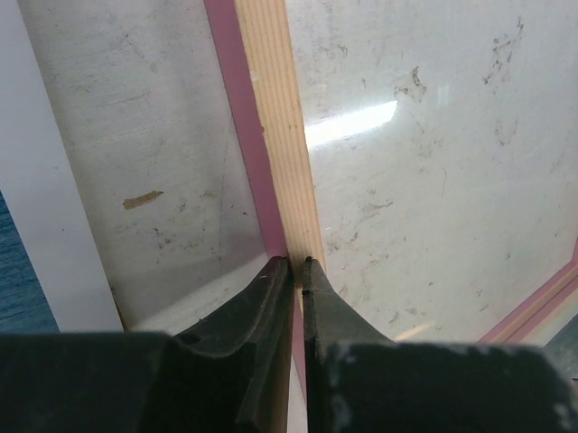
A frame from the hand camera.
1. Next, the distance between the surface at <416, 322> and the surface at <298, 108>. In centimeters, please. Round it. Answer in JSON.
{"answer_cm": 18}
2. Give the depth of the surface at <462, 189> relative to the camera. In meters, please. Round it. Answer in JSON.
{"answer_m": 0.22}
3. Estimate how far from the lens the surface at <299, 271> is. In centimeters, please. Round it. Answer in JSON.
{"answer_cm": 14}
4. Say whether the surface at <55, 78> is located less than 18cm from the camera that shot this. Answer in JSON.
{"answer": true}
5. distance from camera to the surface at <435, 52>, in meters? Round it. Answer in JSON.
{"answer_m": 0.17}
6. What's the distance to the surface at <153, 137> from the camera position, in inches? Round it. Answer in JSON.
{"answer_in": 5}
